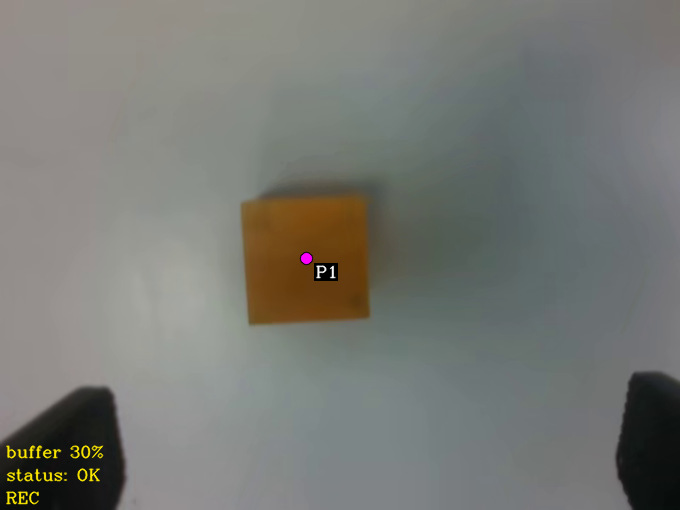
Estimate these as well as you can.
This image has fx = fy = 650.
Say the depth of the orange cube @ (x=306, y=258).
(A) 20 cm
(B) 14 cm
A
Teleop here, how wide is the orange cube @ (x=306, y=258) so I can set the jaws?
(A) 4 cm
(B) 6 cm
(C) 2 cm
A
